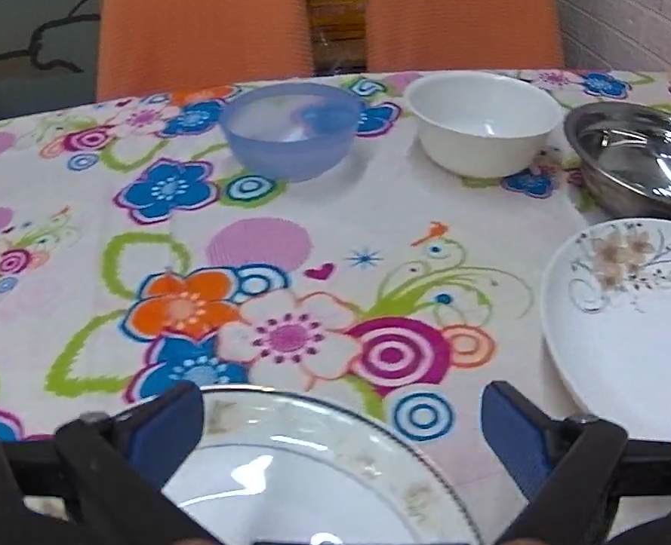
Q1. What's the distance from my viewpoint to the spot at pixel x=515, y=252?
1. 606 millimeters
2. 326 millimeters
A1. 2. 326 millimeters

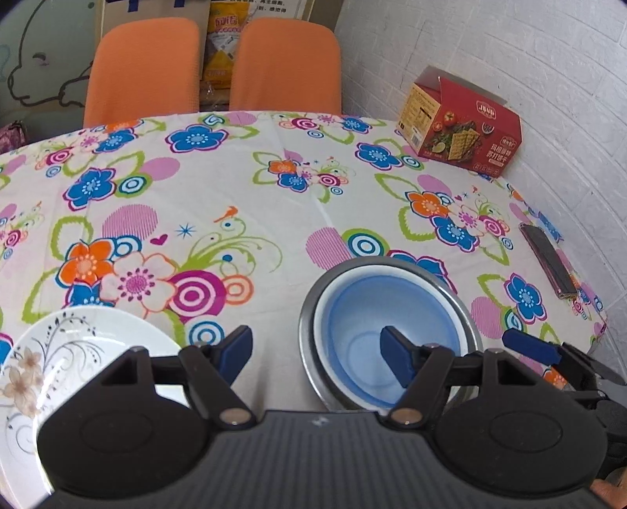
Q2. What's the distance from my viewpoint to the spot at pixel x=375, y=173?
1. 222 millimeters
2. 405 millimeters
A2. 2. 405 millimeters

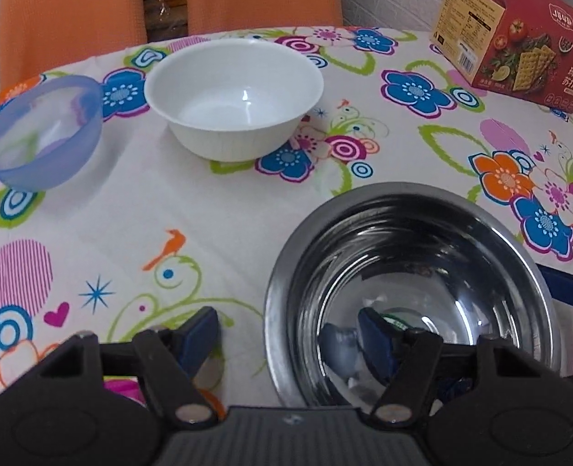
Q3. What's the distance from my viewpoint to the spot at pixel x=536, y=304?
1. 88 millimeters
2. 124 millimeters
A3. 2. 124 millimeters

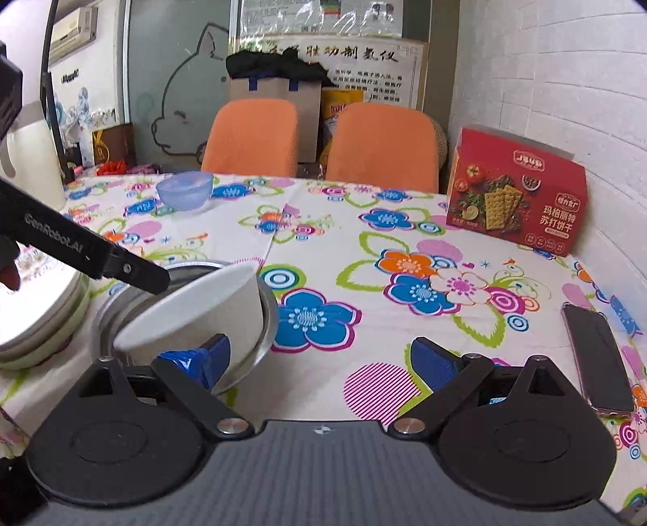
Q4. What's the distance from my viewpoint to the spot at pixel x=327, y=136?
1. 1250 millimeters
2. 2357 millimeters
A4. 1. 1250 millimeters

